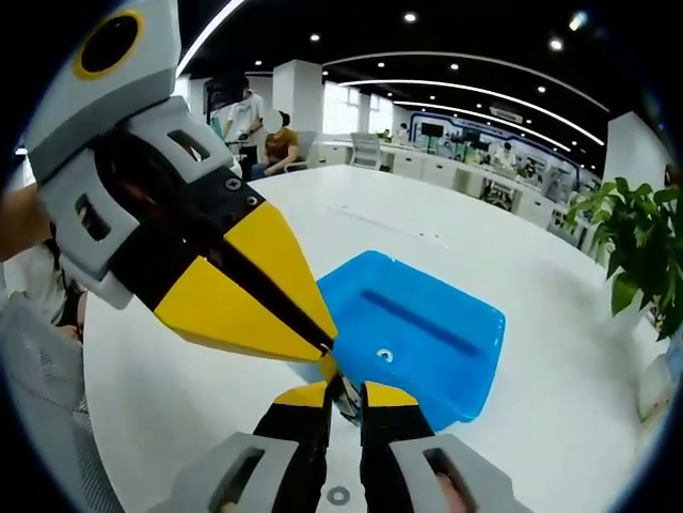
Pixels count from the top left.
Pick the farther one: point (x=374, y=128) or point (x=403, y=242).
Point (x=374, y=128).
Pick the farther one: point (x=188, y=117) or point (x=356, y=179).
Point (x=356, y=179).
Pick the farther one: point (x=460, y=122) or point (x=526, y=247).
Point (x=460, y=122).
Depth of point (x=303, y=281) from the viewer? Write numbers in words.
Seven centimetres.
